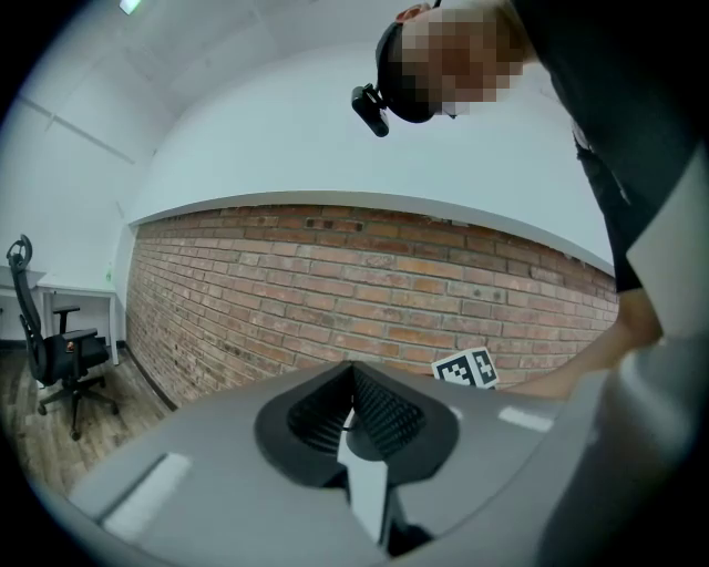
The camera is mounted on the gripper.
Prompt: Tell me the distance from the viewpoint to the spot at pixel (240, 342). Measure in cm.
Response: about 61.1 centimeters

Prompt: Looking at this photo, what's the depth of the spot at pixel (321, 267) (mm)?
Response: about 588 millimeters

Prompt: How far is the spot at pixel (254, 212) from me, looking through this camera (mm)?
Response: about 660 millimeters

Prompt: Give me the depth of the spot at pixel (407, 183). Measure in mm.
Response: about 422 millimeters

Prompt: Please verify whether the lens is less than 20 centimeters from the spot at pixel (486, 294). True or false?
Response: false

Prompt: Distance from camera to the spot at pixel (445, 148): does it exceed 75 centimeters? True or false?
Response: false

